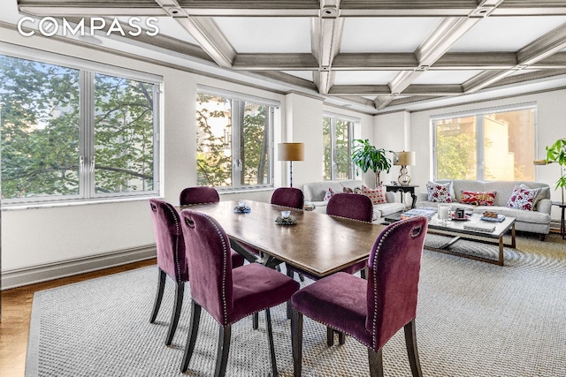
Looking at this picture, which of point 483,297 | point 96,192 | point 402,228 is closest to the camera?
point 402,228

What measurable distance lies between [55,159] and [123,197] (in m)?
0.79

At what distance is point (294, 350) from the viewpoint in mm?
1650

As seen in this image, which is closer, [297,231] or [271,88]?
[297,231]

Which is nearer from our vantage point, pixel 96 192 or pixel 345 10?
pixel 345 10

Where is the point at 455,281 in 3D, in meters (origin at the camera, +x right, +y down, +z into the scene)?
(1.74, 0.94, 3.04)

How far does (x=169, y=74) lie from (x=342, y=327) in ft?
12.2

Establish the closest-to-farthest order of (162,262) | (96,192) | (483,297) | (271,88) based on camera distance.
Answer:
(162,262) < (483,297) < (96,192) < (271,88)

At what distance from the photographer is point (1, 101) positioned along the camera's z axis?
292 cm

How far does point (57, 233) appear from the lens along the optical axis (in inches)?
122

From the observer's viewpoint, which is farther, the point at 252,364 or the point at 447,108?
the point at 447,108

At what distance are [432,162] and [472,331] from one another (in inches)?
207

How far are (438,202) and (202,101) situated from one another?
4.59 m

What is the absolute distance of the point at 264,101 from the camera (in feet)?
16.8

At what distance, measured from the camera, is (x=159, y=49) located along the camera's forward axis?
346 cm

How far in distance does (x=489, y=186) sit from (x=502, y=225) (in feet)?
7.20

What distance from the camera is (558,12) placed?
259 centimetres

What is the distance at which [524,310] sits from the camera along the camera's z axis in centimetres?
244

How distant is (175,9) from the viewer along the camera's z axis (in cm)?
257

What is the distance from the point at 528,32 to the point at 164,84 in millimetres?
4299

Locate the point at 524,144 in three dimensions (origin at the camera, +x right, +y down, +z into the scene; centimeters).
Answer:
(442, -81, 549)

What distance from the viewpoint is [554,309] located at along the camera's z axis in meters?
2.45

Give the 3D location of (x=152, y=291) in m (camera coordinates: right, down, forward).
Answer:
(-1.23, 0.97, 2.82)
